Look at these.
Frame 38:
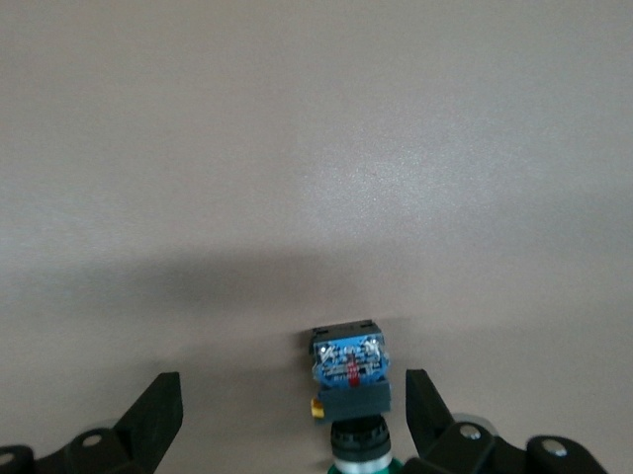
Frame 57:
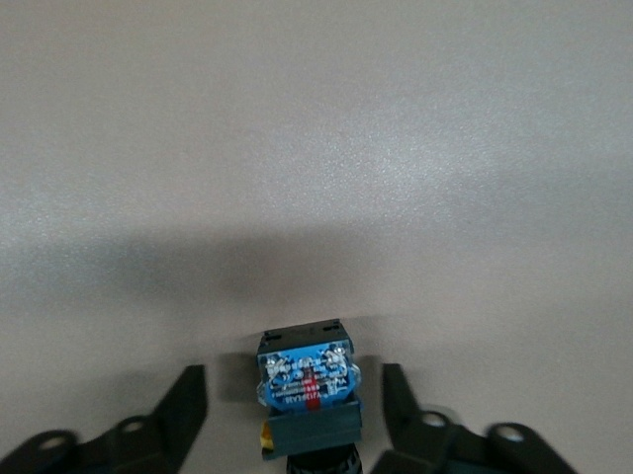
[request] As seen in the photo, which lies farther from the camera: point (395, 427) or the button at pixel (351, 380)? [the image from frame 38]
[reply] Point (395, 427) sits farther back.
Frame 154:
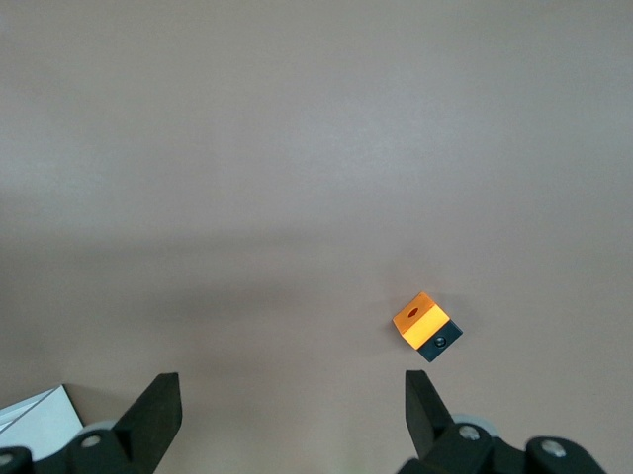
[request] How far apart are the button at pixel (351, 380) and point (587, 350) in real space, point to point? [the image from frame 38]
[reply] The distance is about 131 mm.
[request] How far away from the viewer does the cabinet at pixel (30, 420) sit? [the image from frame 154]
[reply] The cabinet at pixel (30, 420) sits about 580 mm away.
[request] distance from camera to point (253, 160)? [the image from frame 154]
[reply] I'd say 616 mm.
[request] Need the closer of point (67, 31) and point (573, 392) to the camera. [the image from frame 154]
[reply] Point (67, 31), it seems.
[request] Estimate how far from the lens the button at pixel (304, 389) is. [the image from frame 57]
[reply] About 135 mm from the camera.
